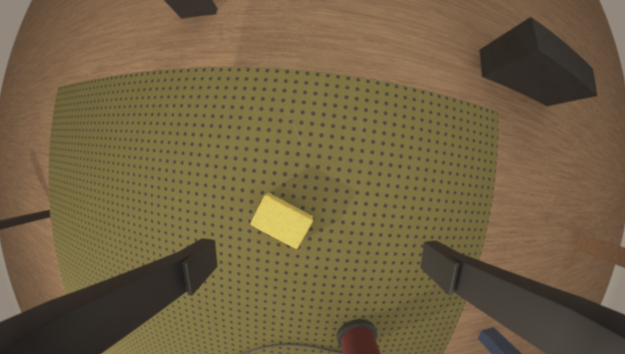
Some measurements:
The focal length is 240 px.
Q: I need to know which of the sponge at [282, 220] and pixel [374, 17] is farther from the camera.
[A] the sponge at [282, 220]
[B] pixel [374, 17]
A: [B]
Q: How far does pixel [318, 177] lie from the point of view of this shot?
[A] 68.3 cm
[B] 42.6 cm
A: [B]
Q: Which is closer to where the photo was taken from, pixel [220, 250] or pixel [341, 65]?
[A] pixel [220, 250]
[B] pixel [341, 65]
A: [A]
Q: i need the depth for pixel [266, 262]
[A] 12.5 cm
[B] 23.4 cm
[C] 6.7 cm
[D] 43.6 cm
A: [D]
